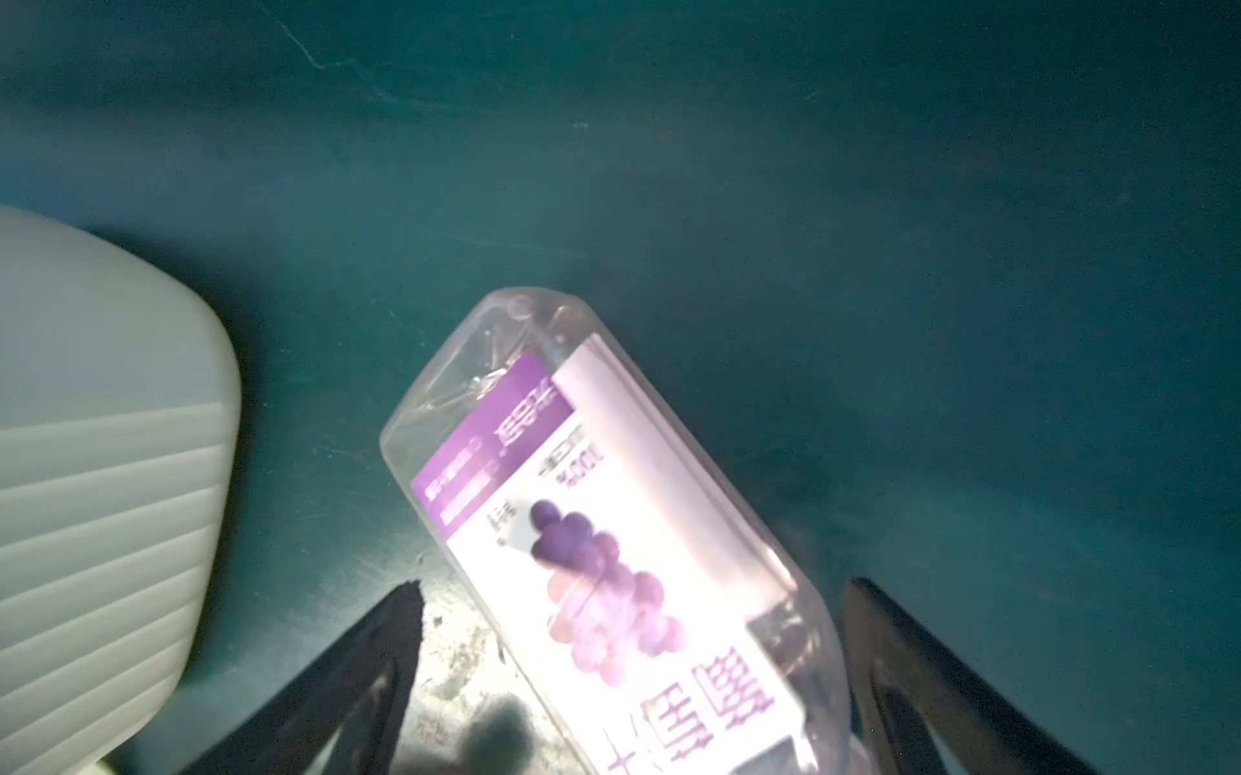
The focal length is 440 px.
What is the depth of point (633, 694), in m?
0.099
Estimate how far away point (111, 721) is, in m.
0.166
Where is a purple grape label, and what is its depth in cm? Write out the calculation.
Position in the image: (523, 410)
Edge pixels: (463, 421), (515, 471)
Apparent span = √((515 − 463)² + (471 − 421)²) = 72 px
True span ≈ 1.9 cm
Distance = focal length × true span ÷ apparent span = 440 × 1.9 ÷ 72 = 11.6 cm
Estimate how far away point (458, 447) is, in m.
0.113
